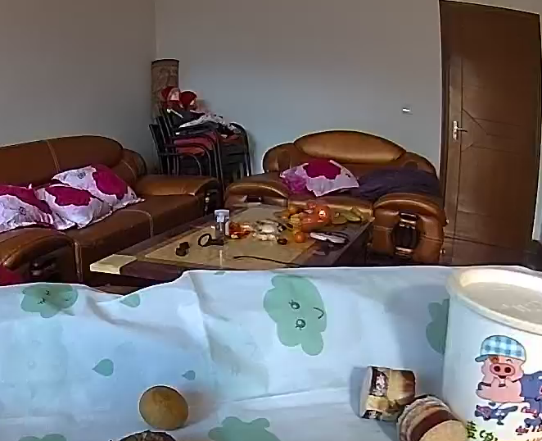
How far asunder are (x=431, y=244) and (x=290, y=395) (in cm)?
317.4

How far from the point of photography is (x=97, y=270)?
171.0 cm

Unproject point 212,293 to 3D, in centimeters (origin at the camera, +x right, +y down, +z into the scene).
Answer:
(-4.2, 5.2, 35.6)

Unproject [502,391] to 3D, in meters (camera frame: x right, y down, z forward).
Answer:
(0.128, 0.083, 0.241)

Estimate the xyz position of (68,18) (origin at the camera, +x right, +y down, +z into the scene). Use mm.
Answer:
(-1478, -1688, 3548)

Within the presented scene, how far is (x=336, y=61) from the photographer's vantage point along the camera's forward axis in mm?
4328

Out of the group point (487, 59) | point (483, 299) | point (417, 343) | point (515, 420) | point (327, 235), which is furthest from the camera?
point (487, 59)

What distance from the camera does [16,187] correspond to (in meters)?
2.426

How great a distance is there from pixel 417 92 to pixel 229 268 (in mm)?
3177

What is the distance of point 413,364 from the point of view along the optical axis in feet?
1.118

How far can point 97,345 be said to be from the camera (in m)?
0.308

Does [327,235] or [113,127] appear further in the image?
[113,127]

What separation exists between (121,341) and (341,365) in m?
0.152

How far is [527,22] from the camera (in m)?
3.835

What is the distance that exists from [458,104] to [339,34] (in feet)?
3.830

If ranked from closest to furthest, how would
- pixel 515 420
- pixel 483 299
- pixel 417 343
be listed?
1. pixel 515 420
2. pixel 483 299
3. pixel 417 343

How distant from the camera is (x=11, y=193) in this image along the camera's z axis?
2325 mm

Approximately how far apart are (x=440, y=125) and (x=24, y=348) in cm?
433.8

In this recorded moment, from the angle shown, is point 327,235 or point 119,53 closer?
point 327,235

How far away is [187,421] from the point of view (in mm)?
288

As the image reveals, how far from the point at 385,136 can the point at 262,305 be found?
4.179 metres

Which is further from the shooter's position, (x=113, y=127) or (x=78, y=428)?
(x=113, y=127)

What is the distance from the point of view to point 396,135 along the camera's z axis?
14.095 ft
